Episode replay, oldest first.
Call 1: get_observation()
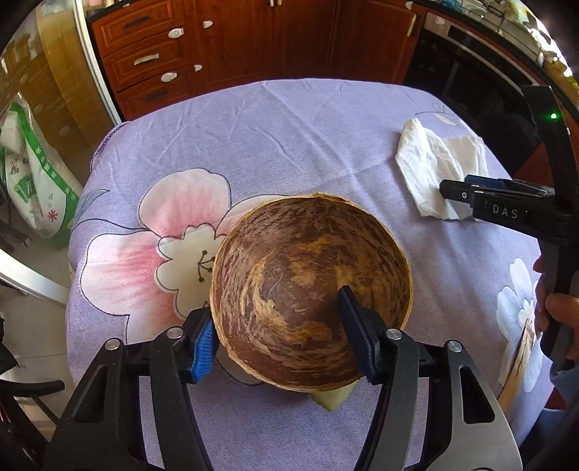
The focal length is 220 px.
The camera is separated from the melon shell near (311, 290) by 12.6 centimeters.
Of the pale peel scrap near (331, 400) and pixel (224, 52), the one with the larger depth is pixel (224, 52).
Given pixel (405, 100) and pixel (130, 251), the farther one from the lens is pixel (405, 100).
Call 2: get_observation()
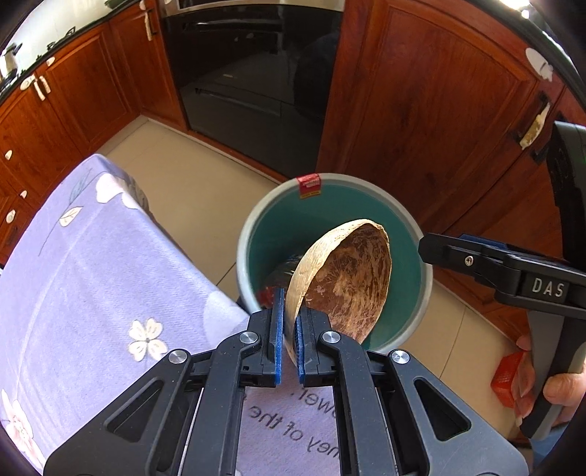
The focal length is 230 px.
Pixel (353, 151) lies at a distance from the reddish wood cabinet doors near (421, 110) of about 19.5 centimeters.
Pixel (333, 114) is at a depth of 41.1 centimeters.
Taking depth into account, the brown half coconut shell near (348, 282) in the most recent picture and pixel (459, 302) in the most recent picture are 78.3 centimeters apart.
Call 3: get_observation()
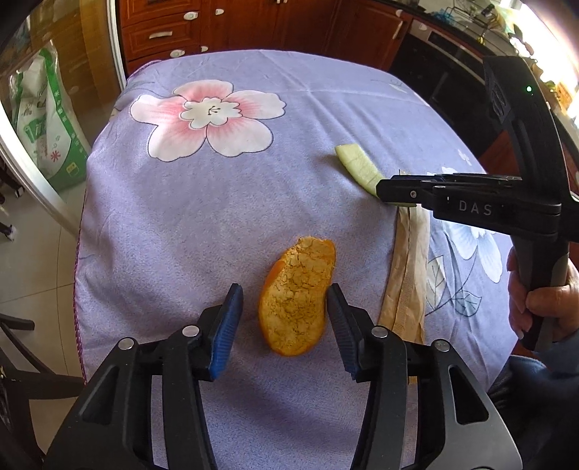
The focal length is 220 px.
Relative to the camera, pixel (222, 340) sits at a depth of 8.0 centimeters.
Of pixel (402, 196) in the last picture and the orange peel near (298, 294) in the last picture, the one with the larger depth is pixel (402, 196) in the last picture.
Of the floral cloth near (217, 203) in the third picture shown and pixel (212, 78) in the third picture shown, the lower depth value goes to the floral cloth near (217, 203) in the third picture shown.
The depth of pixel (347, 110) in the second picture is 38.5 centimeters.
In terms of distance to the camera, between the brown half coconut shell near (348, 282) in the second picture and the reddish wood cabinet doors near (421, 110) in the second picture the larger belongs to the reddish wood cabinet doors.
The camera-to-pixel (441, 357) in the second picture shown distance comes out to 55.0 centimeters.
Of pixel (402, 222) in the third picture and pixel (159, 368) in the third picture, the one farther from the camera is pixel (402, 222) in the third picture.
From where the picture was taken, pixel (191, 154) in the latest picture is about 17.1 centimeters away.
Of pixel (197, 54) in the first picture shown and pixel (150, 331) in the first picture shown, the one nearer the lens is pixel (150, 331) in the first picture shown.
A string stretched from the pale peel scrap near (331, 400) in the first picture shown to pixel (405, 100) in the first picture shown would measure 39.3 centimeters.
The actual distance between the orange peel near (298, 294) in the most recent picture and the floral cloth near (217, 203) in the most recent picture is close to 8.7 centimeters.
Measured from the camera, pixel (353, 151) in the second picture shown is 46.5 centimeters away.
